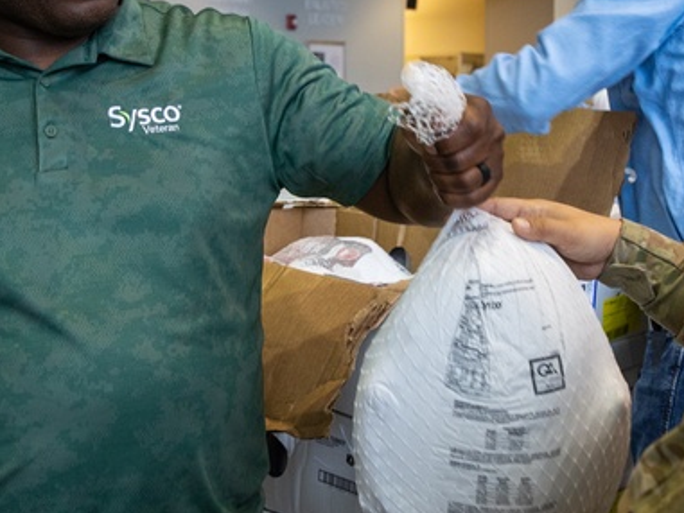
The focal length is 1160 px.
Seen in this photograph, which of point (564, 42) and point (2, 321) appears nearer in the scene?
point (2, 321)

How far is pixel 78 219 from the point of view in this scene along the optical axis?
49.4 inches

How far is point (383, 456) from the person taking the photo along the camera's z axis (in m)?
1.13

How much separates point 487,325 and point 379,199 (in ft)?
1.06

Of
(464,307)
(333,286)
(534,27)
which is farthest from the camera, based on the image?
(534,27)

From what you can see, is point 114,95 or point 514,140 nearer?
point 114,95

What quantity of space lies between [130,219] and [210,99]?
168mm

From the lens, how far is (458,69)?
36.6ft

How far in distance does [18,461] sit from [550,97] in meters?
1.04

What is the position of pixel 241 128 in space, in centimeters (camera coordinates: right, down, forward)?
(-11, -15, 132)

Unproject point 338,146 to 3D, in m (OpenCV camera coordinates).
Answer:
(0.00, -0.13, 1.32)

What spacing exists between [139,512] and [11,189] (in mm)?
371

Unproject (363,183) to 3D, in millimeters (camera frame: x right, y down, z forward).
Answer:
(26, -84, 1341)

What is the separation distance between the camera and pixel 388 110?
4.37 ft

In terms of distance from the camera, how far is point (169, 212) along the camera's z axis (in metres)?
1.27

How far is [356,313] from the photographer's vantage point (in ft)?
5.26

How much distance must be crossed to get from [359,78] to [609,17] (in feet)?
29.0

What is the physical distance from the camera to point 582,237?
1.28m

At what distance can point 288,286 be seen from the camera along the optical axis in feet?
5.78

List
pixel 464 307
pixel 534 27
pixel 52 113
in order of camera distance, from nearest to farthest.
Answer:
pixel 464 307 → pixel 52 113 → pixel 534 27

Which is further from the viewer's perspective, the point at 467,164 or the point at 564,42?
the point at 564,42

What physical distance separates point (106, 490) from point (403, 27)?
980 centimetres

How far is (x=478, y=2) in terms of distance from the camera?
44.8 ft
